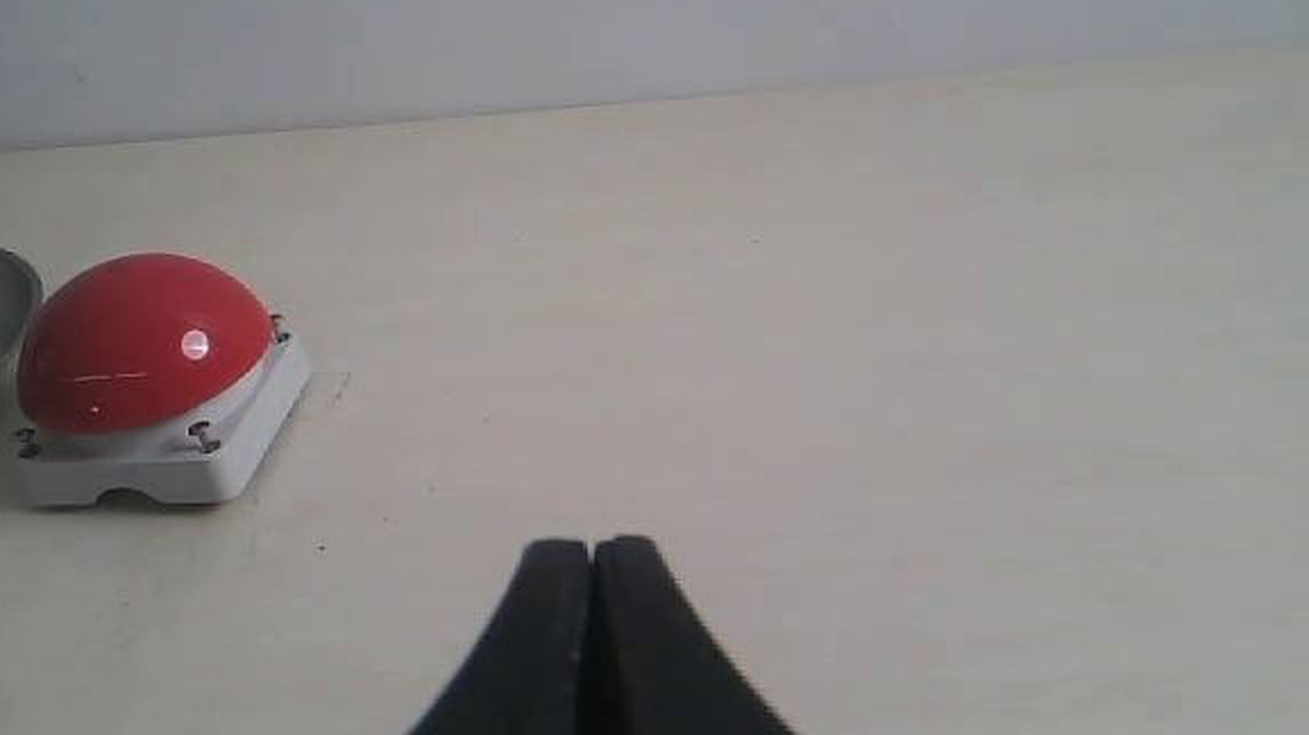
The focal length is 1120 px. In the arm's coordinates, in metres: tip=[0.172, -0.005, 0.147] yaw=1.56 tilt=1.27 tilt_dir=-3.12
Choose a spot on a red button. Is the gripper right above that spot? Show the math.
Red button: at (141, 343)
Where the gripper would land: below the picture
Offset right in the picture ≈ -0.165 m
Offset up in the picture ≈ 0.228 m
Picture right, in the arm's axes = (cos(yaw), sin(yaw)) = (cos(1.56), sin(1.56)) = (0.011, 1.000)
Picture up, in the arm's axes = (-sin(yaw), cos(yaw)) = (-1.000, 0.011)
Move = offset right × picture right + offset up × picture up = -0.165 × (0.011, 1.000) + 0.228 × (-1.000, 0.011) = (-0.230, -0.162) m
Target = tip + move = (0.172, -0.005) + (-0.230, -0.162) = (-0.058, -0.167) m
Length of the move = √((-0.230)² + (-0.162)²) = 0.281 m
Lined up (within 0.02 m)? 0.281 ≥ 0.02, so no
